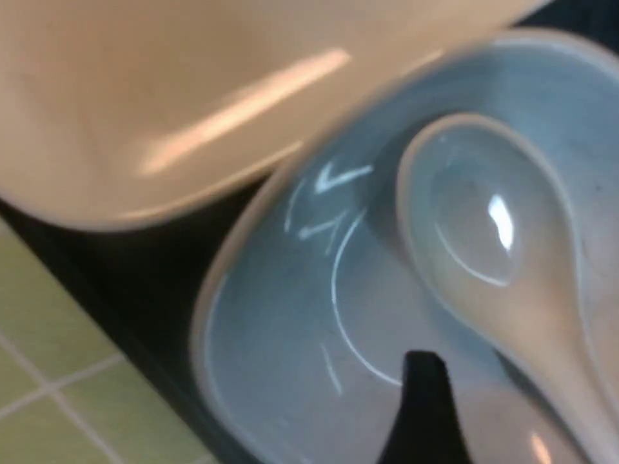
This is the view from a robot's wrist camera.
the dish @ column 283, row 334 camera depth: 16.4 cm
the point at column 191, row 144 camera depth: 14.0 cm
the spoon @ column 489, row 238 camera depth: 15.9 cm
